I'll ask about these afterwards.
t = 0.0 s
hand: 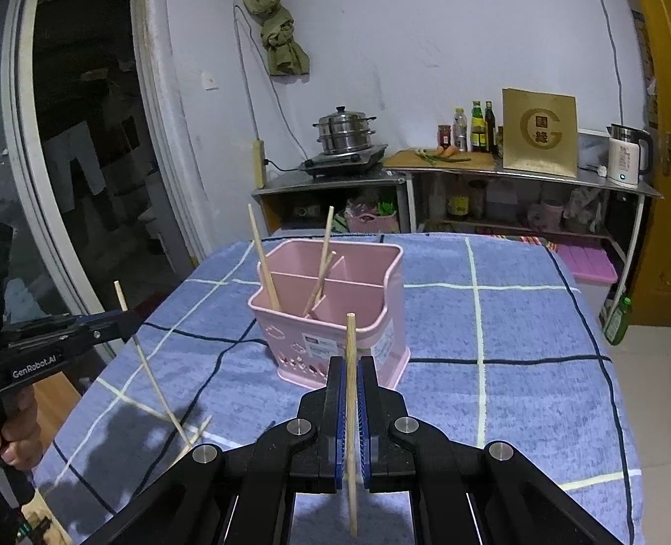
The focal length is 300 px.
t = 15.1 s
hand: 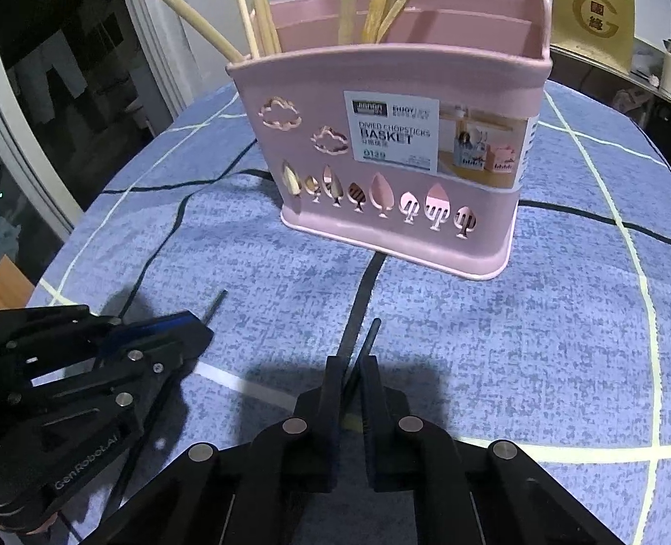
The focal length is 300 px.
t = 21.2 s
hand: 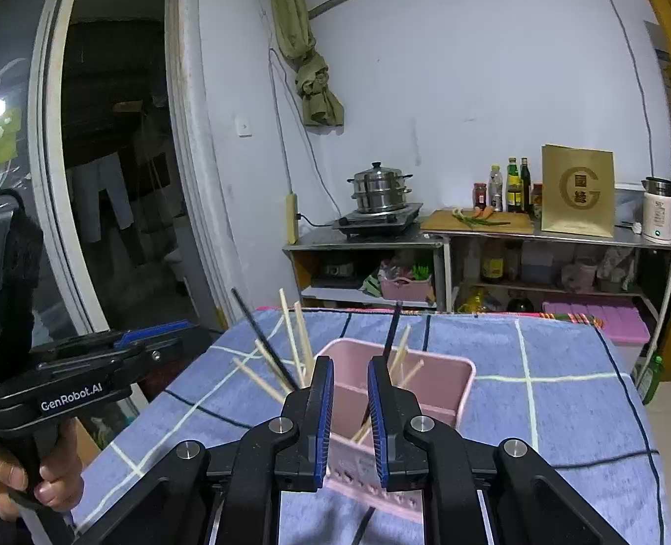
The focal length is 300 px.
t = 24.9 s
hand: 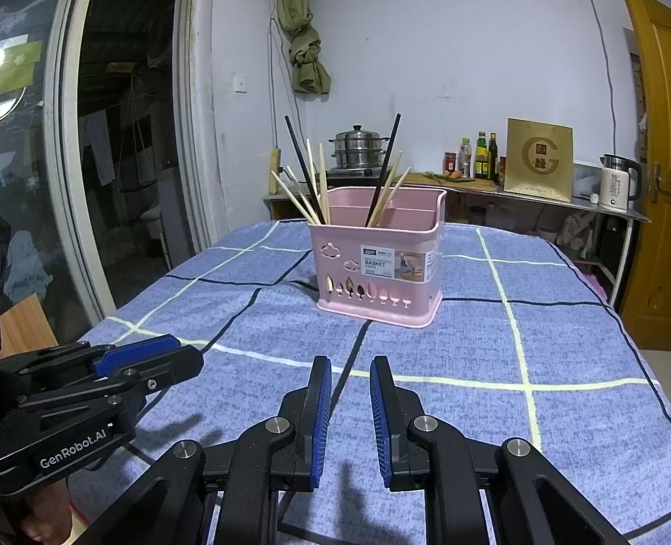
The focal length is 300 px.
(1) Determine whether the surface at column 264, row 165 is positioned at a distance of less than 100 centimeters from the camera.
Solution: No
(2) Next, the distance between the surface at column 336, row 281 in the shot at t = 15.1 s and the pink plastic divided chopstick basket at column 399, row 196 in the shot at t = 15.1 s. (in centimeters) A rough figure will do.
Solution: 5 centimeters
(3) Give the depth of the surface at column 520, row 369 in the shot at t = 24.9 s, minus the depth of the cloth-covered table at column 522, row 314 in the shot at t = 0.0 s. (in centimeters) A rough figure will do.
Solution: -12 centimeters
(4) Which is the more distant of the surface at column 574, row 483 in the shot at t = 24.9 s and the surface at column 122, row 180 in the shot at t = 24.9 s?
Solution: The surface at column 122, row 180 in the shot at t = 24.9 s
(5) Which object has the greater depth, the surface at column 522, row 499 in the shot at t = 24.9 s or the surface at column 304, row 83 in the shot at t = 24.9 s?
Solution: The surface at column 304, row 83 in the shot at t = 24.9 s
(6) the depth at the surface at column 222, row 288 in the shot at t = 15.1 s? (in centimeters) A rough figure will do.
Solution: 17 centimeters
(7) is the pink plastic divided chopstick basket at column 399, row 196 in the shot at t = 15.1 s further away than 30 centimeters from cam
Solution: No
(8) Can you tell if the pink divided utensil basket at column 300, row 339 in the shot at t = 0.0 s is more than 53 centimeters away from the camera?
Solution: No
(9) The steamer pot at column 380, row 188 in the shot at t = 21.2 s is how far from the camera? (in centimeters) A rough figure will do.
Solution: 129 centimeters
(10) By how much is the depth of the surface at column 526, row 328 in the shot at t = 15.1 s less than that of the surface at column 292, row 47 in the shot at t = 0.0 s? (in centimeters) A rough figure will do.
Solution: 122 centimeters
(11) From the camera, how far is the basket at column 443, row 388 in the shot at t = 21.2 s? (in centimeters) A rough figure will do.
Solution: 25 centimeters
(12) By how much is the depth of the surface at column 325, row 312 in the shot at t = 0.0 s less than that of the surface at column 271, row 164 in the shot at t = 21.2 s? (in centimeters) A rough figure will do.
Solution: 102 centimeters
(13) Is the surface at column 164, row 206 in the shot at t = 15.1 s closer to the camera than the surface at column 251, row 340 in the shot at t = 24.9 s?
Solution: Yes
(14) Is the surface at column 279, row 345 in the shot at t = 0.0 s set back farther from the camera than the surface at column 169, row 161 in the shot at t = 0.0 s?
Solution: No
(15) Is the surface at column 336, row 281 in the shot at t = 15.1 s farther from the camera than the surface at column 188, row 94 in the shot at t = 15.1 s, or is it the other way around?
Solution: The surface at column 188, row 94 in the shot at t = 15.1 s
